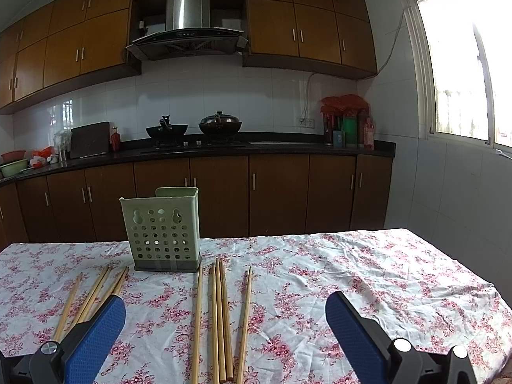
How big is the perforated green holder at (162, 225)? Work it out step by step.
Real size ≈ 15.6 cm
Opposite edges: (158, 188), (161, 271)
Size in the image = √((161 − 158)² + (271 − 188)²) = 83 px
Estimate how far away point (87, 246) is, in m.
0.534
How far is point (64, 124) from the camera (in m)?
1.831
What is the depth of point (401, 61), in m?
1.135
